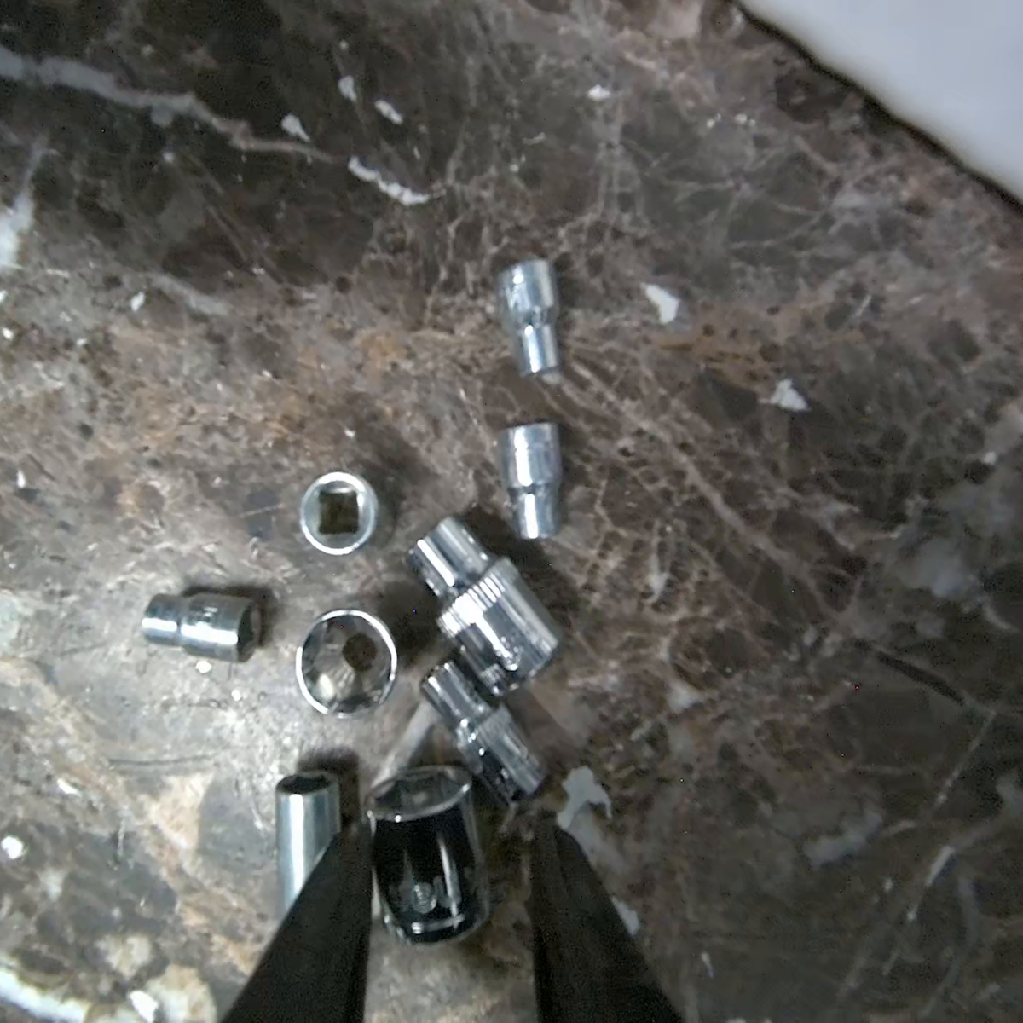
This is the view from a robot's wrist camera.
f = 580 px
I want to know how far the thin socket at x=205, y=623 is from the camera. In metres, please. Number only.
0.103
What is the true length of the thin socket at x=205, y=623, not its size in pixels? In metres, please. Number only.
0.021
